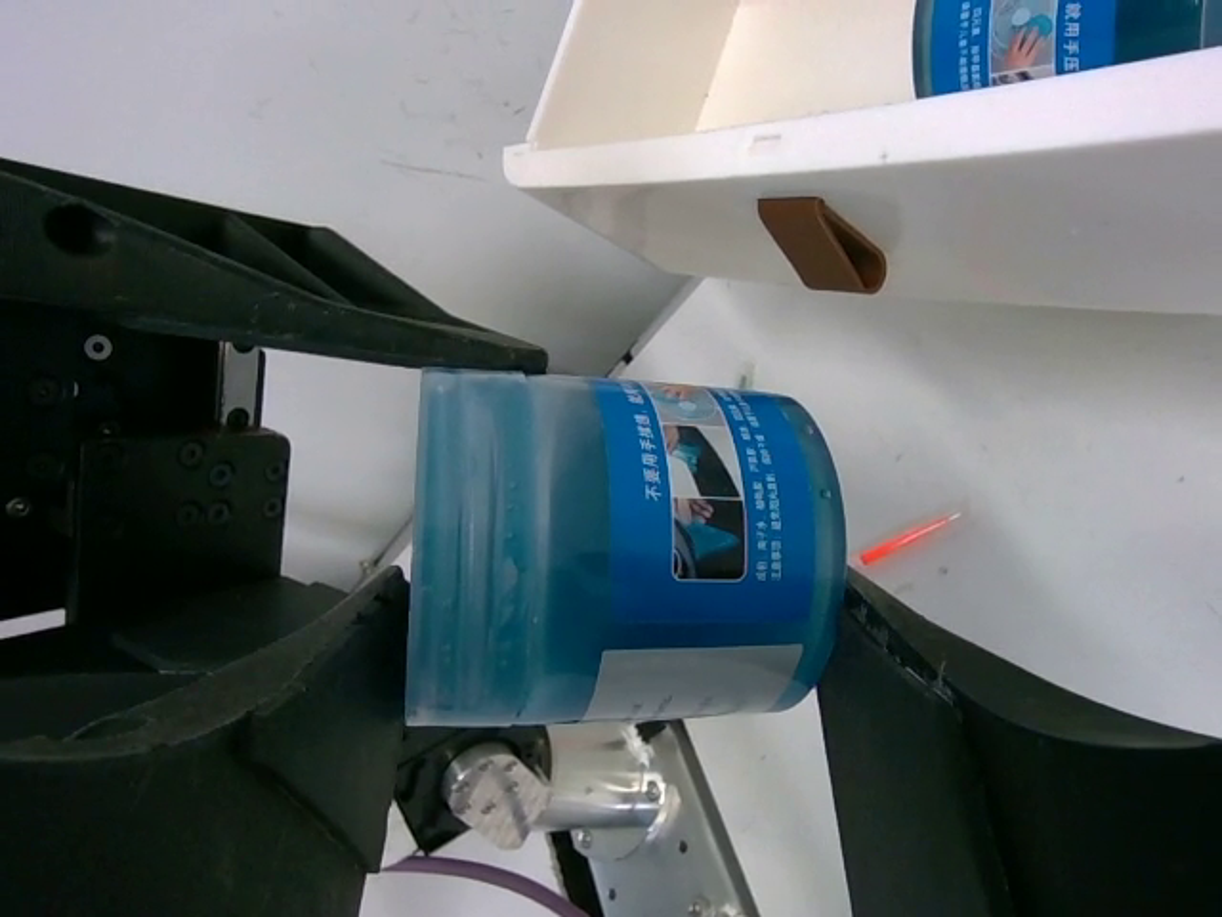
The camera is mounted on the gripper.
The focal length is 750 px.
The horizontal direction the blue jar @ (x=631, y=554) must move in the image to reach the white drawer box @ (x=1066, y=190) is right.
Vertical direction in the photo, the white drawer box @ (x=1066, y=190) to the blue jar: down.
